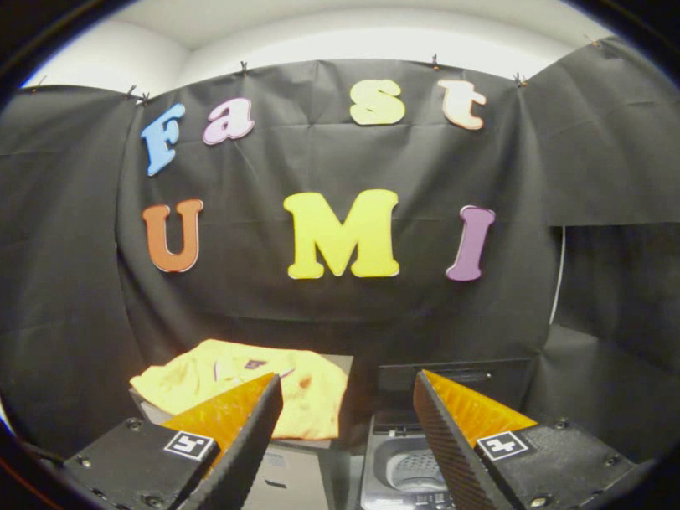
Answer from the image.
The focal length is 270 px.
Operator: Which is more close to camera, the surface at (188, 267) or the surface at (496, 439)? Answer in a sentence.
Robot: Between the surface at (496, 439) and the surface at (188, 267), the nearer to the camera turns out to be the surface at (496, 439).
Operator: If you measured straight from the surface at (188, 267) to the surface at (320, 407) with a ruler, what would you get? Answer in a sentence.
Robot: The surface at (188, 267) and the surface at (320, 407) sit about 78.7cm from each other.
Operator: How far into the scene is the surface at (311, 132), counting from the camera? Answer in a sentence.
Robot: From the viewpoint of this photo, the surface at (311, 132) is 81.0cm away.
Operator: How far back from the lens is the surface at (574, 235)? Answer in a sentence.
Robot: The surface at (574, 235) lies at roughly 65.8cm from the camera.
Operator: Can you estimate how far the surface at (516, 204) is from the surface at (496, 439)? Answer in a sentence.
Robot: The direct distance between the surface at (496, 439) and the surface at (516, 204) works out to 97.2cm.
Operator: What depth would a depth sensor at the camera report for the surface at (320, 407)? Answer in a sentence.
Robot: The z-distance from the camera to the surface at (320, 407) is 32.8cm.
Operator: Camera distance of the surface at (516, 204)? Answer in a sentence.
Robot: From where the picture was taken, the surface at (516, 204) is about 79.4cm away.
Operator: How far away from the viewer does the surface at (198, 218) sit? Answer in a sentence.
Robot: The surface at (198, 218) appears at a camera distance of 85.8cm.
